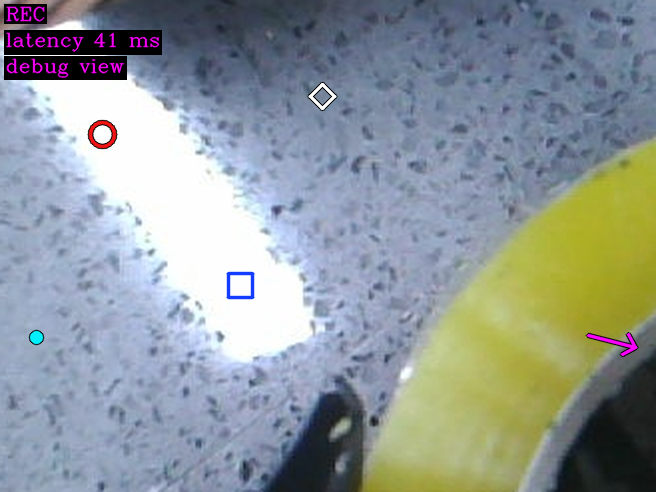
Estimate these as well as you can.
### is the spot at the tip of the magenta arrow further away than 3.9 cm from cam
Yes

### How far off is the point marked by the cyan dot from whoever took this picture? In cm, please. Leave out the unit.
17.9

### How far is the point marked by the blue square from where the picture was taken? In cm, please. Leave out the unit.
17.4

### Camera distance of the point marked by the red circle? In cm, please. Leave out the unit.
17.7

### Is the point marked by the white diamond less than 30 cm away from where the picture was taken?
Yes

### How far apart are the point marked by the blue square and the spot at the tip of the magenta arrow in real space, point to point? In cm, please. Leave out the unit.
10.0

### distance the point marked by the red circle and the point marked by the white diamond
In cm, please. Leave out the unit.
3.9

